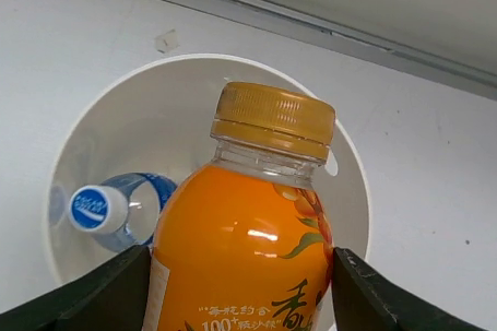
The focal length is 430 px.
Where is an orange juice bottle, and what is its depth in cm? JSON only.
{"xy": [239, 279], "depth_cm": 11.9}
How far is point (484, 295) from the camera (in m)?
0.579
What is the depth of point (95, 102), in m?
0.236
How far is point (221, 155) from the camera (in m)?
0.138
